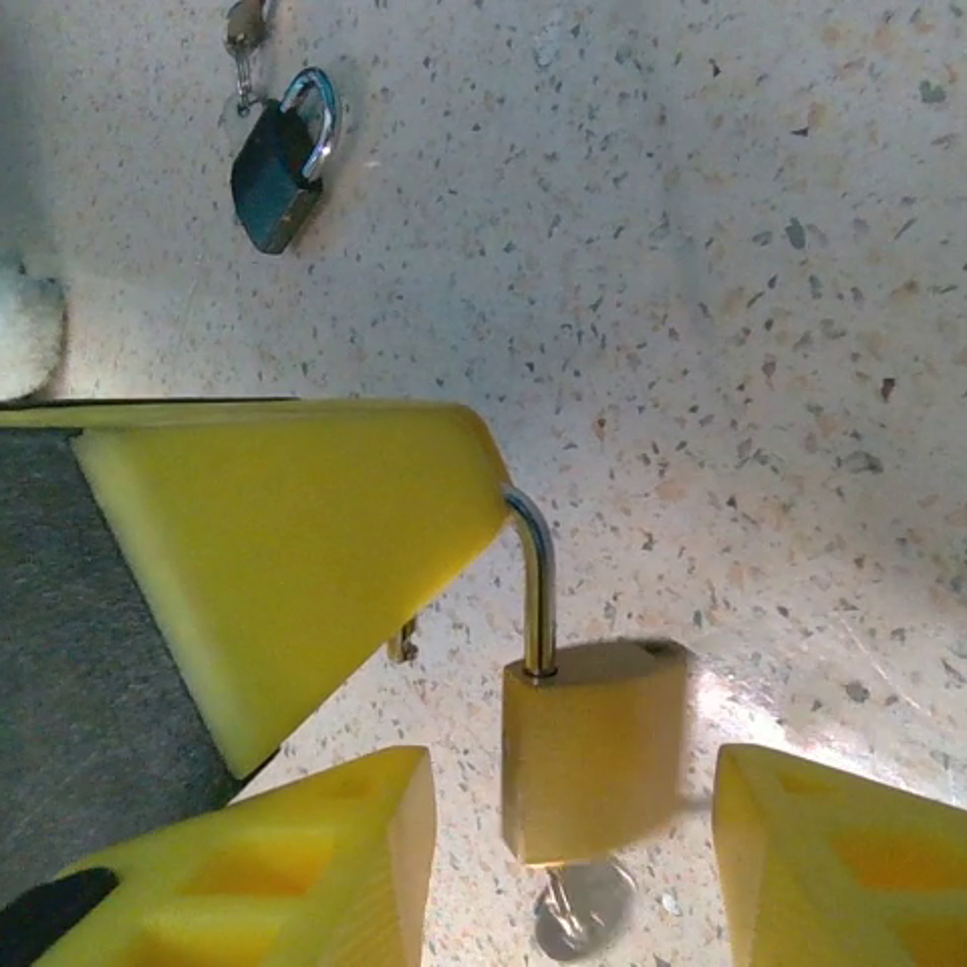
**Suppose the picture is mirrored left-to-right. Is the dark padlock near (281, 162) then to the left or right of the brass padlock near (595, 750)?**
right

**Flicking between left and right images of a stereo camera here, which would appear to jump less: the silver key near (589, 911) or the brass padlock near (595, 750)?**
the silver key

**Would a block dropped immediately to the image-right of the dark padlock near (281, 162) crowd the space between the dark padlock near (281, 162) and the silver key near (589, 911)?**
yes

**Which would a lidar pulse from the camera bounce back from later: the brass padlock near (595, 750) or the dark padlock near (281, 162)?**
the dark padlock

